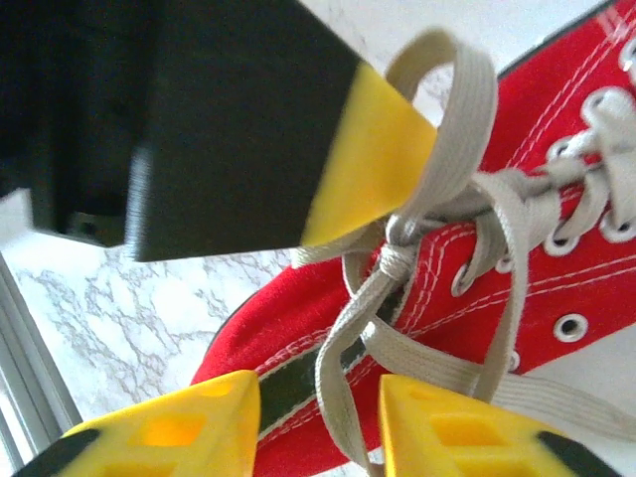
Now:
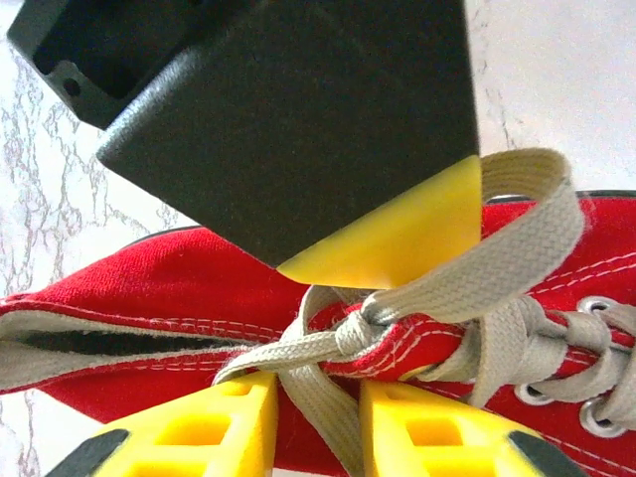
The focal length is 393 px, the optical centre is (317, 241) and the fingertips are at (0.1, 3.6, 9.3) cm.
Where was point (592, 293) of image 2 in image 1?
[552, 141]
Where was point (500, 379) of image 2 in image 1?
[524, 247]
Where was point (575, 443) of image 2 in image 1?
[616, 257]
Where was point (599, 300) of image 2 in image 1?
[560, 143]
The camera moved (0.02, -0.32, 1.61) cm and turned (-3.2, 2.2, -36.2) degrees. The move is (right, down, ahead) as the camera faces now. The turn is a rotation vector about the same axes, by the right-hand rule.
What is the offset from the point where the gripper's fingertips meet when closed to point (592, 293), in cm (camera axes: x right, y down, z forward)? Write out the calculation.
Same point in image 1: (552, 141)
Lens distortion: small
Corrected for the turn = (552, 141) rotated by (3.2, -2.2, 36.2) degrees = (554, 273)
Disparity in x = 554 - 592 = -38 px
Pixels from centre = 554 - 317 = 237 px
Depth = (focal length × move right - pixels from centre × move ahead) / disparity = (393 × 0.02 - 237 × 1.61) / (-38) = (7.86 - 381.57) / (-38) = -373.71 / (-38) = 9.8 cm
Right of the camera = (x - centre x) × depth / focal length = (592 - 317) × 9.8 / 393 = 6.9 cm
Down from the camera = (y - centre y) × depth / focal length = (293 - 241) × 9.8 / 393 = 1.3 cm
Offset = (right, down, depth) - fingertips = (6.9, 1.3, 9.8) - (0.1, 3.6, 9.3) = (6.8, -2.3, 0.5) cm
Between the fingers? no
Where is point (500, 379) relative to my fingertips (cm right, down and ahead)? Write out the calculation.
Same point in image 1: (524, 247)
Lens distortion: small
Corrected for the turn = (524, 247) rotated by (3.2, -2.2, 36.2) degrees = (469, 340)
Disparity in y = 340 - 379 = -39 px
Pixels from centre = 340 - 241 = 99 px
Depth = (focal length × move down - pixels from centre × move ahead) / disparity = (393 × (-0.32) - 99 × 1.61) / (-39) = (-125.76 - 159.39) / (-39) = -285.15 / (-39) = 7.3 cm
Right of the camera = (x - centre x) × depth / focal length = (500 - 317) × 7.3 / 393 = 3.4 cm
Down from the camera = (y - centre y) × depth / focal length = (379 - 241) × 7.3 / 393 = 2.6 cm
Offset = (right, down, depth) - fingertips = (3.4, 2.6, 7.3) - (0.1, 3.6, 9.3) = (3.3, -1.0, -2.0) cm
Between the fingers? maybe
